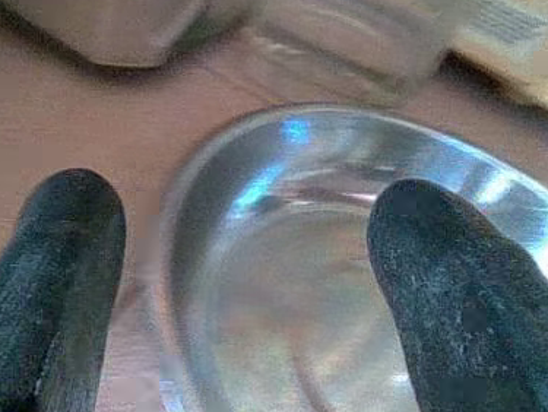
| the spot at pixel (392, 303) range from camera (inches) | 3.7 |
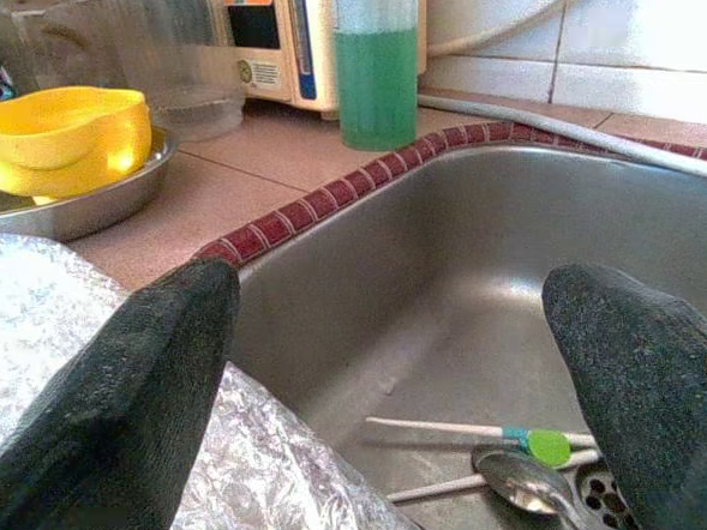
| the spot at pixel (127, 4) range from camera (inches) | 15.0 |
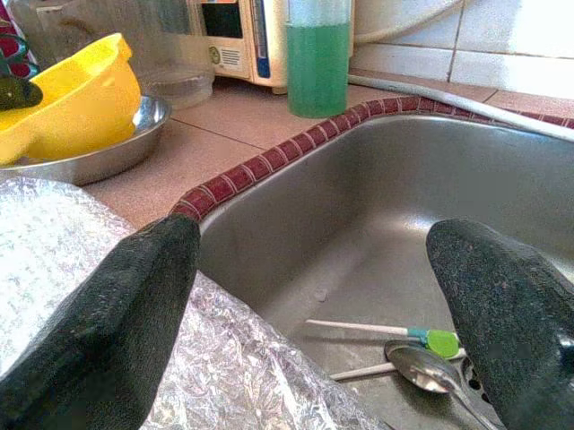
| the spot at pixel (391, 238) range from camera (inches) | 16.7 |
